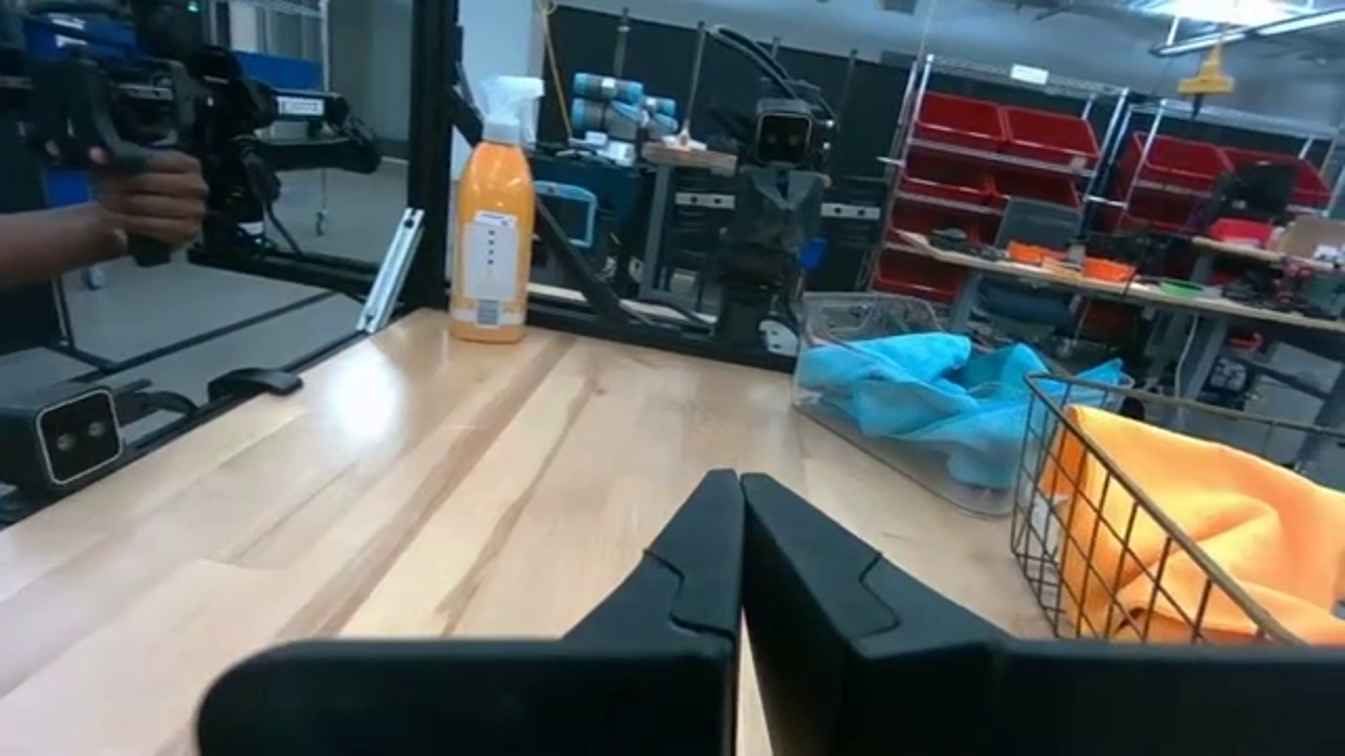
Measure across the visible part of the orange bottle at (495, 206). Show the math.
Physical size ≈ 25.0 cm
Endpoints: (484, 341), (507, 76)
Size in pixels = √((507 − 484)² + (341 − 76)²) = 266 px
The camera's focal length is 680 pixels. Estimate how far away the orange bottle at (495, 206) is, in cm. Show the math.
Depth = focal length × physical size ÷ size in pixels = 680 × 25.0 ÷ 266 = 63.9 cm
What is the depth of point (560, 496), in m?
0.443
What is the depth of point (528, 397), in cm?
57.9
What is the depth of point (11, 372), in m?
2.229
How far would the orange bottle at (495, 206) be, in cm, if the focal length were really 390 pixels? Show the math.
Depth = focal length × physical size ÷ size in pixels = 390 × 25.0 ÷ 266 = 36.7 cm
